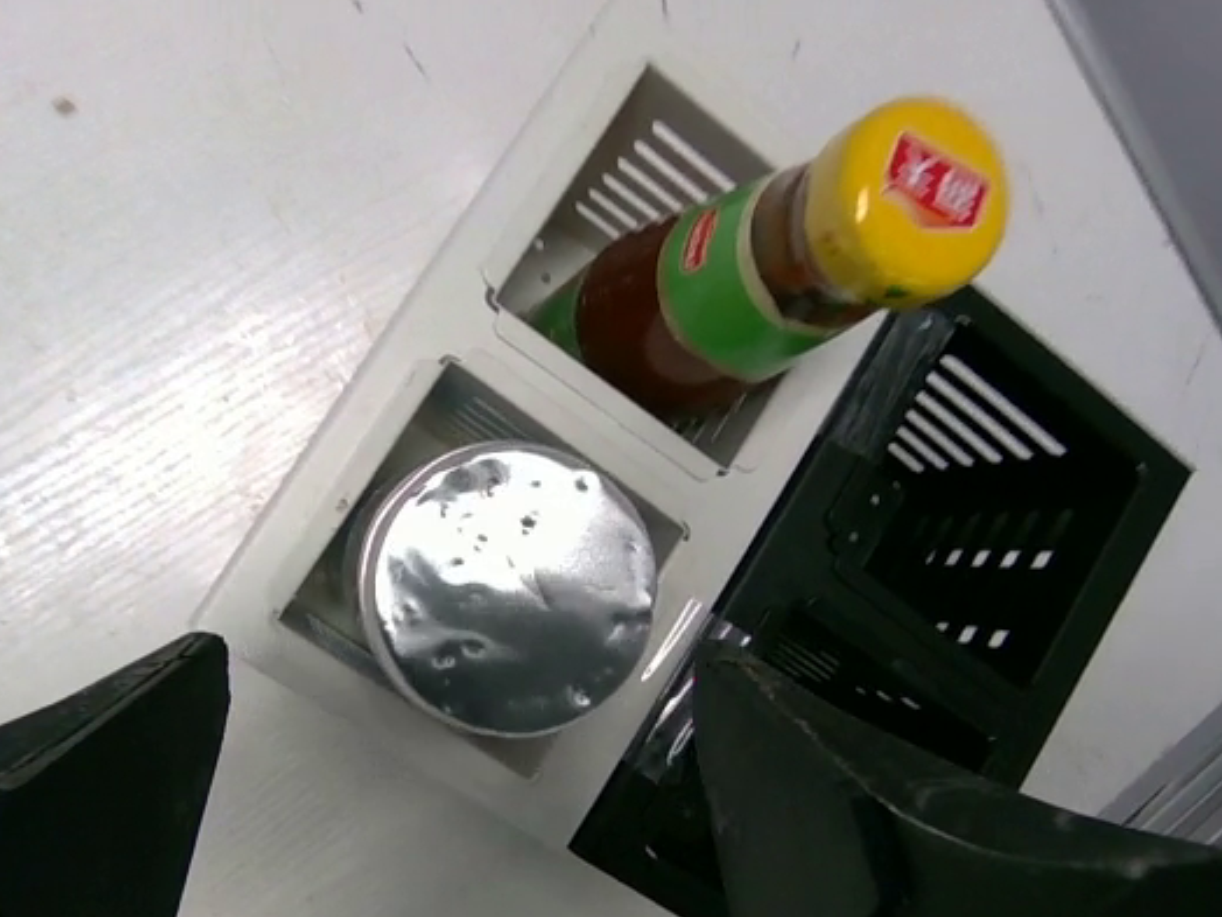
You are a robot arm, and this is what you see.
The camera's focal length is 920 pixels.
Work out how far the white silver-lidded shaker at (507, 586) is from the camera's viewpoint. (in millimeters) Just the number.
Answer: 175
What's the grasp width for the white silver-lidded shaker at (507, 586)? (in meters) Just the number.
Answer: 0.058
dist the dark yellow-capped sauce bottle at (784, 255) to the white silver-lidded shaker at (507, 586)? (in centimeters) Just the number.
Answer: 7.9
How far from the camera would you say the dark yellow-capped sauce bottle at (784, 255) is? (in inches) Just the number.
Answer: 6.5
